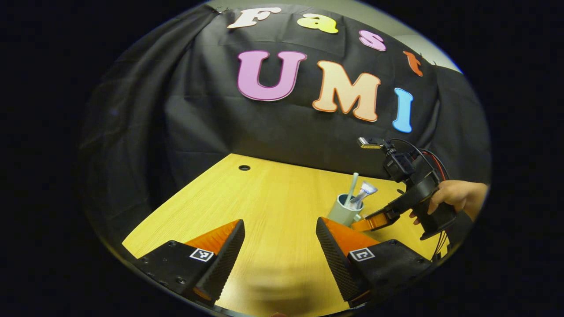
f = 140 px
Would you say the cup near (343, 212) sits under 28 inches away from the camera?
yes
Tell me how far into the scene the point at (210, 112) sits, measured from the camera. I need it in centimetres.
Somewhere near 58.1 centimetres.
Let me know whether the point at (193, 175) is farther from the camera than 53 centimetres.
yes
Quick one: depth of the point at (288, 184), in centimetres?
It's 52.7 centimetres away.
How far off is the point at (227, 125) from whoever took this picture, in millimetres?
The camera is 621 millimetres from the point at (227, 125).
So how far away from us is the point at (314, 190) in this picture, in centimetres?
Around 50.9 centimetres.
